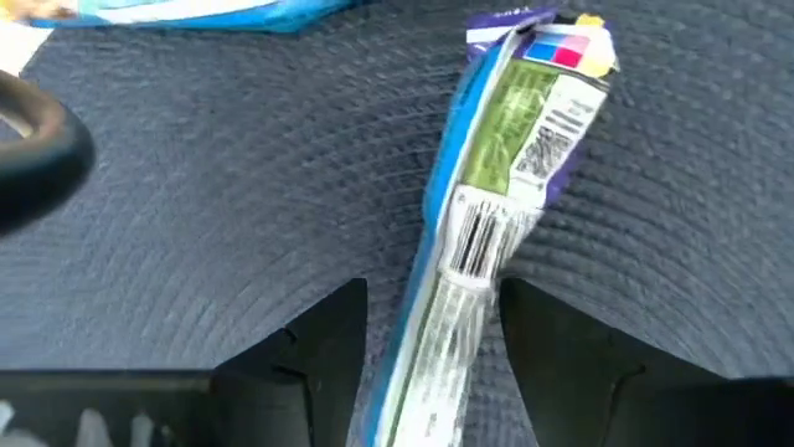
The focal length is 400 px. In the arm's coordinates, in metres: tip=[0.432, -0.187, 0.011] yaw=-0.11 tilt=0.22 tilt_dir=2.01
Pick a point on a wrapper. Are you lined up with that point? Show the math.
Wrapper: at (530, 97)
Where the gripper would land: (437, 297)
Offset right in the picture ≈ 0.021 m
Offset up in the picture ≈ 0.051 m
Picture right, in the arm's axes = (cos(yaw), sin(yaw)) = (cos(-0.11), sin(-0.11)) = (0.994, -0.110)
Picture up, in the arm's axes = (-sin(yaw), cos(yaw)) = (0.110, 0.994)
Move = offset right · picture right + offset up · picture up = 0.021 · (0.994, -0.110) + 0.051 · (0.110, 0.994) = (0.026, 0.048) m
Target = tip + move = (0.432, -0.187) + (0.026, 0.048) = (0.458, -0.139) m
Length of the move = √(0.026² + 0.048²) = 0.055 m
Lined up (within 0.02 m)? 0.055 ≥ 0.02, so no
